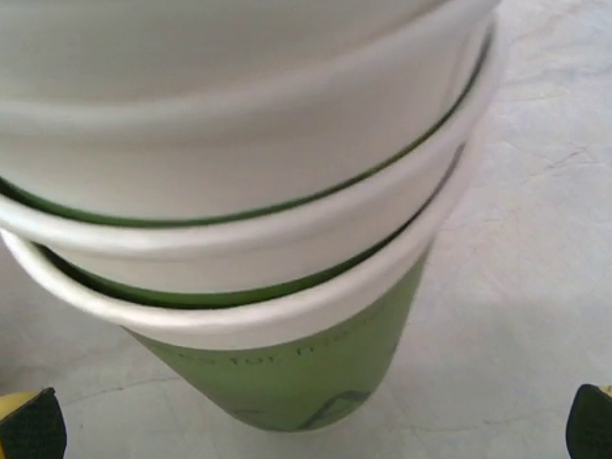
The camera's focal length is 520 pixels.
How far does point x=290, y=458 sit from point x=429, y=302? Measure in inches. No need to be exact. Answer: 3
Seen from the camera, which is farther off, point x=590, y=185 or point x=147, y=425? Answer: point x=590, y=185
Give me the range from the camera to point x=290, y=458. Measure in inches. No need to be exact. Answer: 6
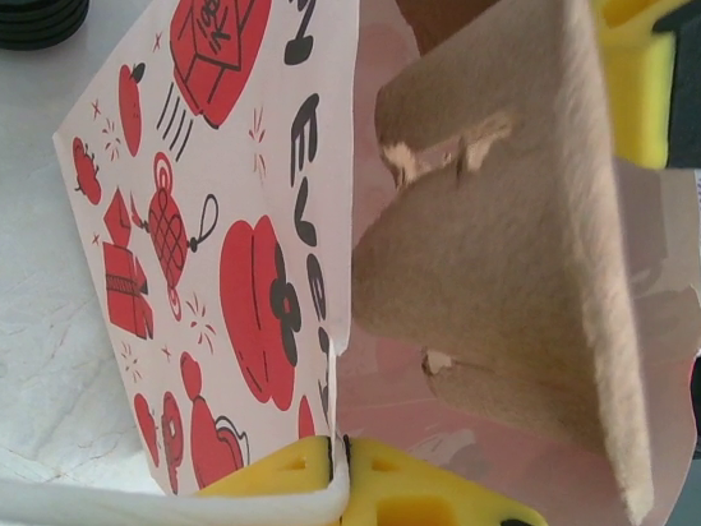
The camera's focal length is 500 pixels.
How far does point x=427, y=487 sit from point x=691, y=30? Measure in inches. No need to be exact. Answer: 3
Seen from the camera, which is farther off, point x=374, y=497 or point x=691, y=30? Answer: point x=691, y=30
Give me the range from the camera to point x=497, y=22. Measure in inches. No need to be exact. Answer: 3
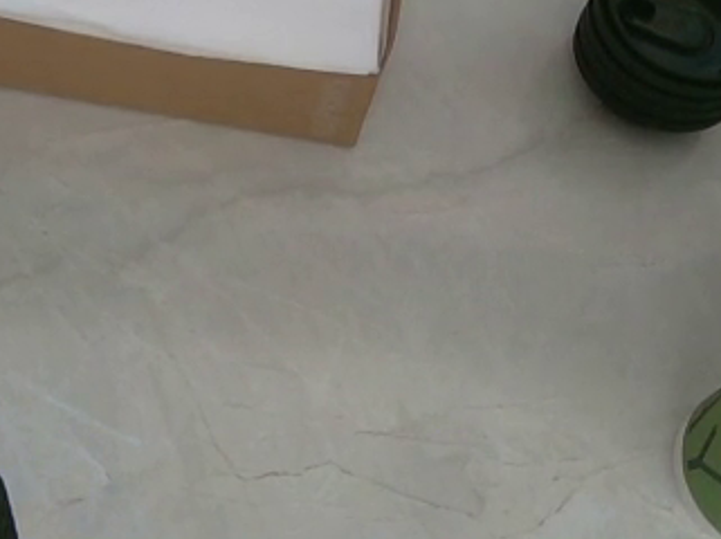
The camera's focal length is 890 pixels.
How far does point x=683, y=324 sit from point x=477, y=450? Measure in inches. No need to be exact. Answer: 5
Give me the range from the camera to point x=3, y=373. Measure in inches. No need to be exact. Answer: 13
